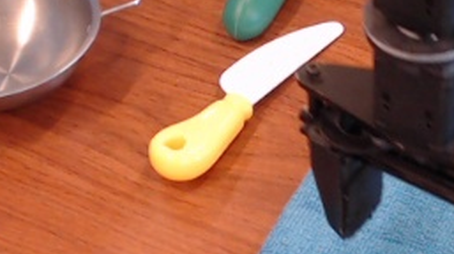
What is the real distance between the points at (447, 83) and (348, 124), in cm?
6.3
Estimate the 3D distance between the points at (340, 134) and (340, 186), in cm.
2.0
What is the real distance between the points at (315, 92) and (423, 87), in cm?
5.4
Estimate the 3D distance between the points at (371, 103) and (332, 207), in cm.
5.1
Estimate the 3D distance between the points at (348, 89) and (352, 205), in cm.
5.1
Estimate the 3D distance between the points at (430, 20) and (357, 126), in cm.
8.0
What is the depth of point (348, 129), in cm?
38.2
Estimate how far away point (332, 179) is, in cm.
38.5
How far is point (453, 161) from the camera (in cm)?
34.6
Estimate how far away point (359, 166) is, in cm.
39.2
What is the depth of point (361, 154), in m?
0.38
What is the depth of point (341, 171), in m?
0.38
